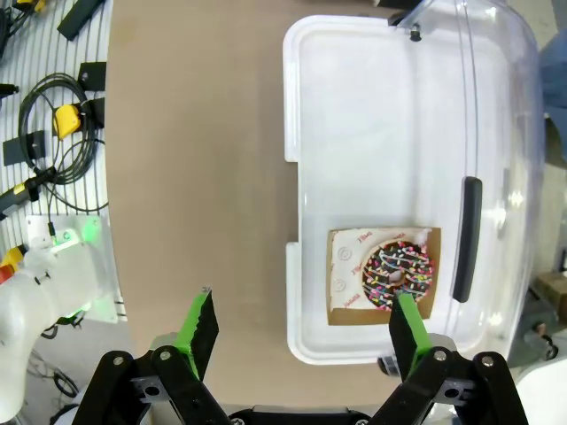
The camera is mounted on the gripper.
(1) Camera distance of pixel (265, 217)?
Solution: Around 40.7 centimeters.
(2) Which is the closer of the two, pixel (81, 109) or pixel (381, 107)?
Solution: Pixel (381, 107).
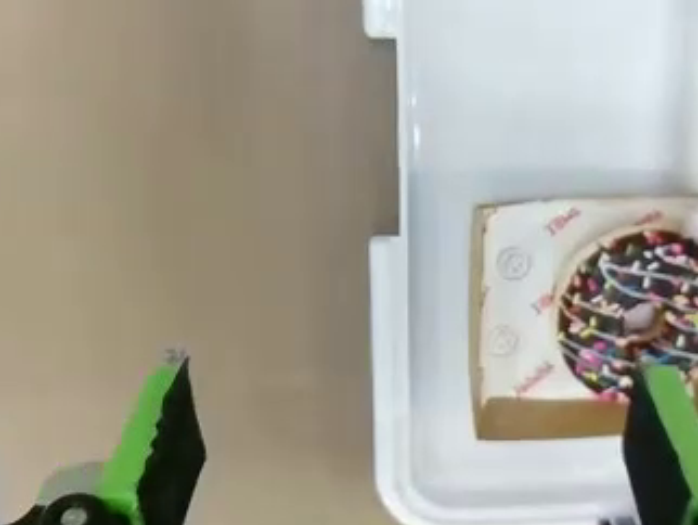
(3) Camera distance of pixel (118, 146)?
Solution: Around 40.7 centimeters.
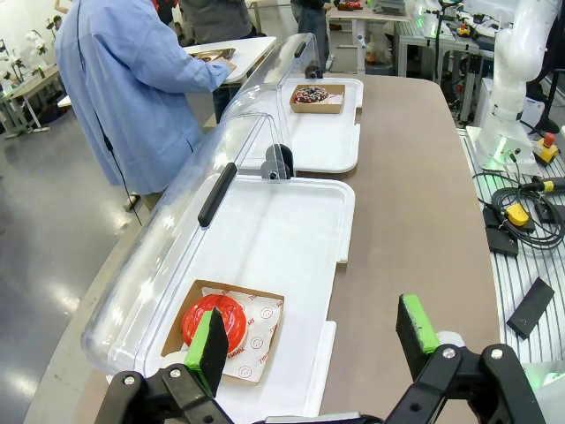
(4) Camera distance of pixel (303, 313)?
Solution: Around 44.2 centimeters.
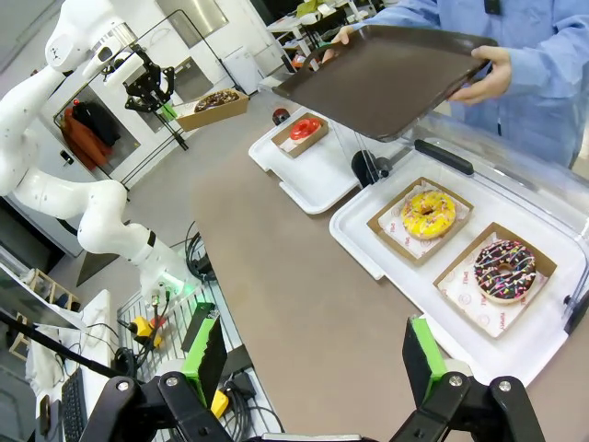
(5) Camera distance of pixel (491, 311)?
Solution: Around 40.0 centimeters.
